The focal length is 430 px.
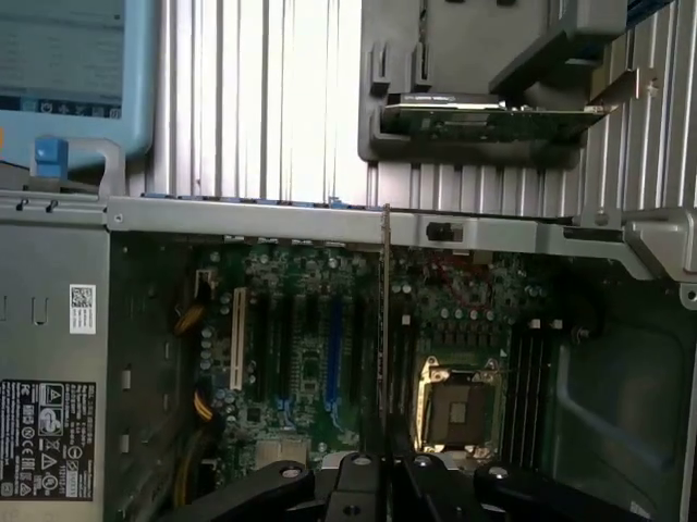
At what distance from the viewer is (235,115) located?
37.9cm

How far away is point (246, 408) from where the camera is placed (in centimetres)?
37.6

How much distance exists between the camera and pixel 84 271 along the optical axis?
0.22 metres

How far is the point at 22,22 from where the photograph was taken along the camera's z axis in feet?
1.09

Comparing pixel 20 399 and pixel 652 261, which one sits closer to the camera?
pixel 20 399

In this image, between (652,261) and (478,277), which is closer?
(652,261)

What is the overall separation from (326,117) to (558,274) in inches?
9.98

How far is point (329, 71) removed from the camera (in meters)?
0.38

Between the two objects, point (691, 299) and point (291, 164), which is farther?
point (291, 164)

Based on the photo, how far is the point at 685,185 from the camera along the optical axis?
0.41m

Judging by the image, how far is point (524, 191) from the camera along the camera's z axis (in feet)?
1.31

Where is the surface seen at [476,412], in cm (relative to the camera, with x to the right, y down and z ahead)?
(11.7, 13.4, 38.9)

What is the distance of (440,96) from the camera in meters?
0.31

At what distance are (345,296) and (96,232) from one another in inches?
8.21

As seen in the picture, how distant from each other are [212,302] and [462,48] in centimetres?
31.5

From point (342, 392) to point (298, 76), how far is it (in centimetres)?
28.4

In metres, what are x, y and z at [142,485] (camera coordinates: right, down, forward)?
(-0.133, 0.142, 0.274)
